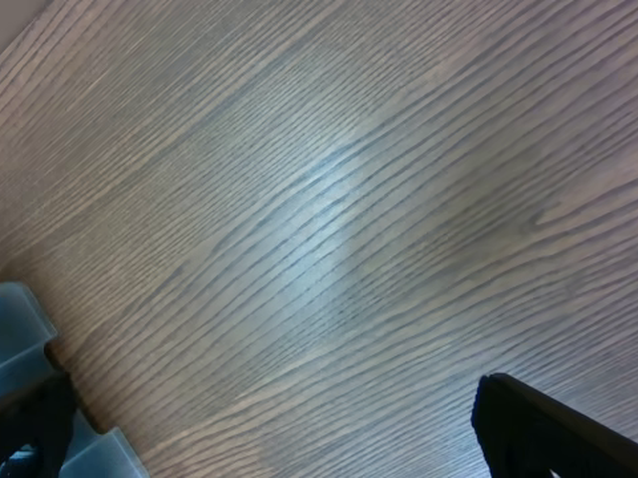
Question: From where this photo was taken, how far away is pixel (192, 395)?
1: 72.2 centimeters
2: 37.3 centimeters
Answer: 2

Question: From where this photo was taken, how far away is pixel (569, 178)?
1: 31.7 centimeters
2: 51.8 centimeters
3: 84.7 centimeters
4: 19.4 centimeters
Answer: 1

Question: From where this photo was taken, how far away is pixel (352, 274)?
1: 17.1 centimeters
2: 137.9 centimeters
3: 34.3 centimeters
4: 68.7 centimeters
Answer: 3

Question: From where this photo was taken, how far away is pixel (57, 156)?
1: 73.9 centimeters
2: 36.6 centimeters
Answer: 2

